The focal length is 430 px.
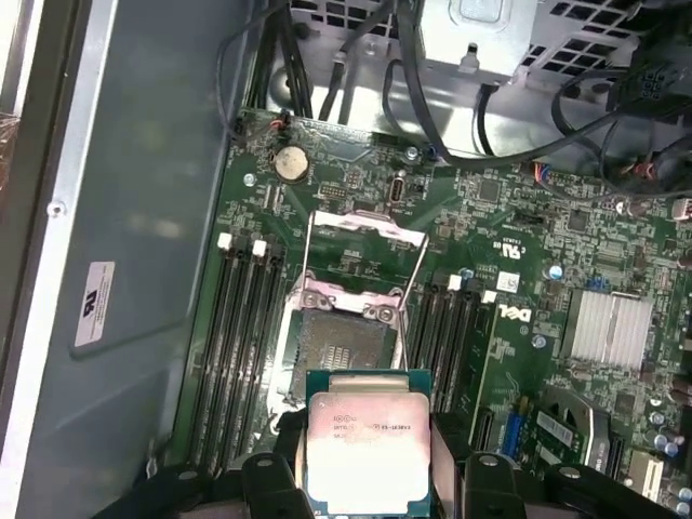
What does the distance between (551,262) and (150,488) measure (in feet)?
0.816

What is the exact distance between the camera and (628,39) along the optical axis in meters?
0.226

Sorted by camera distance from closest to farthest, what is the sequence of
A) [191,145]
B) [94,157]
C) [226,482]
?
[226,482] → [94,157] → [191,145]

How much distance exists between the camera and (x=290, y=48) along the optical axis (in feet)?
0.886

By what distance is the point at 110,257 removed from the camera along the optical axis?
15.9cm

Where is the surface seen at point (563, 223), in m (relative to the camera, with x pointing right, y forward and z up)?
(0.137, 0.267, 0.026)

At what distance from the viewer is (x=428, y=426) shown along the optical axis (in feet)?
0.479

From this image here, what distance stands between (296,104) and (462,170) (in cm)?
11.3

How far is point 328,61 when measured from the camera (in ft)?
0.926

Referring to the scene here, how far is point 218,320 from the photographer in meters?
0.263

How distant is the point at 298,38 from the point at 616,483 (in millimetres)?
288

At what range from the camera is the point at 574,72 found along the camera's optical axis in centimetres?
26.8

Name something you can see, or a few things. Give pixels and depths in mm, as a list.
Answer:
- green board [519,260]: 267 mm
- socket [344,351]: 263 mm
- chip [370,452]: 145 mm

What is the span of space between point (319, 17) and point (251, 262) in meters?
0.158

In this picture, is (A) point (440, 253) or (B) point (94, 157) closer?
(B) point (94, 157)

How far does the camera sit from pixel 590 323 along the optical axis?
0.256 metres

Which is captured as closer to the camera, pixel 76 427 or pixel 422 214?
pixel 76 427

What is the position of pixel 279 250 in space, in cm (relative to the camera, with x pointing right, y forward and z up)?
(-3.8, 24.8, 0.8)
